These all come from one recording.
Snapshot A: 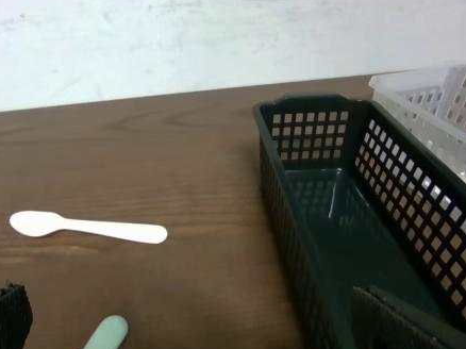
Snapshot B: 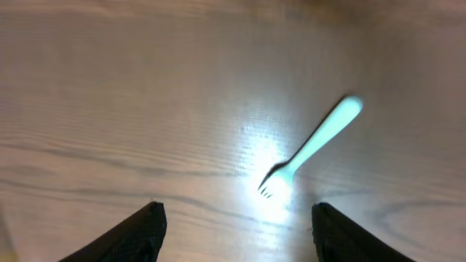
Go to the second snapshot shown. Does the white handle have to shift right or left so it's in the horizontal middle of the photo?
left
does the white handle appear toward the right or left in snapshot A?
left
